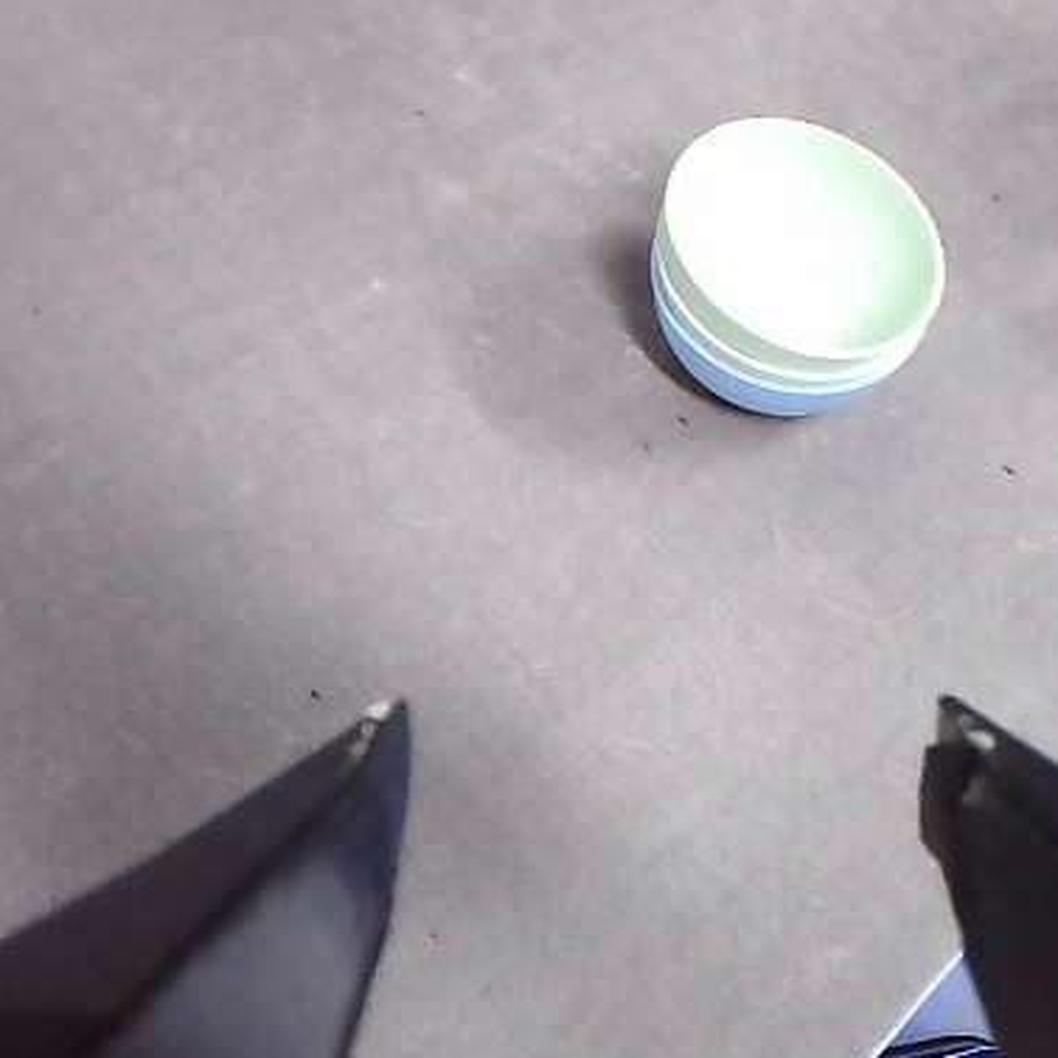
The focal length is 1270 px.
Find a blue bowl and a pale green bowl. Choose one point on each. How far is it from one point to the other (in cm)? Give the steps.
Blue bowl: pixel (733, 385), depth ≈ 61.1 cm
Pale green bowl: pixel (801, 248), depth ≈ 66.8 cm
Difference across the image ≈ 8.6 cm
Depth difference = 66.8 - 61.1 = 5.7 cm
Distance = √(difference across the image² + depth difference²) = √(8.6² + 5.7²) = 10.3 cm
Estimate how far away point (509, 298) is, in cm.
65.4
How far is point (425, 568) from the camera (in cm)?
56.8
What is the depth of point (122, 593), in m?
0.542
